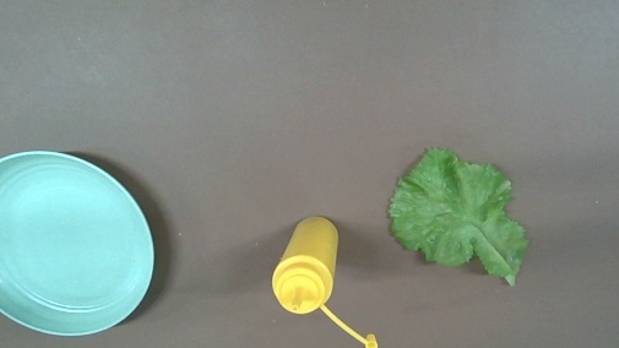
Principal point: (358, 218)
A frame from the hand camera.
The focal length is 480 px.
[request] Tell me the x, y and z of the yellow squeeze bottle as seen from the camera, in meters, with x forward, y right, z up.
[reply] (0.356, -0.042, -0.047)
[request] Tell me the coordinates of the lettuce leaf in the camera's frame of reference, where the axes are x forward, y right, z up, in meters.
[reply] (0.490, 0.091, 0.008)
